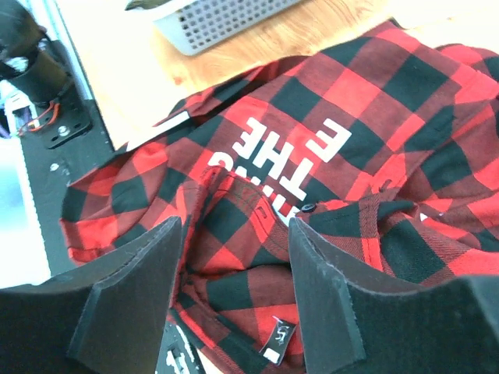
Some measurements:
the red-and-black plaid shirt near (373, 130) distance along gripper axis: 0.135 m
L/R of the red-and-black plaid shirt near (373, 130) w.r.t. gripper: right
